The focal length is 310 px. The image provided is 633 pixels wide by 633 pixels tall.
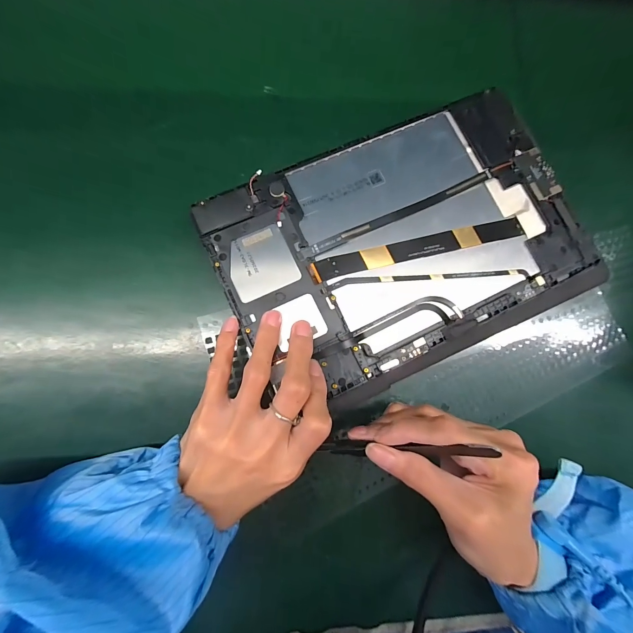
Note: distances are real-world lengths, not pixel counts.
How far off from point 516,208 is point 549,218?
0.078 feet

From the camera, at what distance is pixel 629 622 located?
0.152 meters

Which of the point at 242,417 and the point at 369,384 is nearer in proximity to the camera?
the point at 242,417

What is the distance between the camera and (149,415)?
0.204 meters

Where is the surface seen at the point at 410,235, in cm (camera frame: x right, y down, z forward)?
(6.3, -5.4, 20.5)

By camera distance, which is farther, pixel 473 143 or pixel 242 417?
pixel 473 143

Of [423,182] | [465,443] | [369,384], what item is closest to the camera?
[465,443]

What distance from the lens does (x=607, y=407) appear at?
0.244 meters

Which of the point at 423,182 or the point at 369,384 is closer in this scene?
the point at 369,384

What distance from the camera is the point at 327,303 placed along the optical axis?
19.6 centimetres

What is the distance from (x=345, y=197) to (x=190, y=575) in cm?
22.3

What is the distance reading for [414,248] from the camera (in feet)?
0.673

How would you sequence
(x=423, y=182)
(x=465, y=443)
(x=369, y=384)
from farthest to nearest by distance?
(x=423, y=182), (x=369, y=384), (x=465, y=443)

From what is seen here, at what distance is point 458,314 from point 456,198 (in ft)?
0.270

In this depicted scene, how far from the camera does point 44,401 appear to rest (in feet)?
0.654

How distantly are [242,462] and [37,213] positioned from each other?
0.609 metres

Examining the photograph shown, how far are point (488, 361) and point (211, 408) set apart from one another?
0.200m

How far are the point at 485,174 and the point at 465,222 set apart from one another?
3.8 cm

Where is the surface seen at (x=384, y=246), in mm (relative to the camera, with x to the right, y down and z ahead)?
(45, -46, 204)

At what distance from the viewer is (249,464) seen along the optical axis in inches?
6.24

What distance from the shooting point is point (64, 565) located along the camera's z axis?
0.488ft

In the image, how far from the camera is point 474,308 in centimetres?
20.2

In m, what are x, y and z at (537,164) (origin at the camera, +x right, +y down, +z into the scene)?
(0.157, -0.108, 0.219)
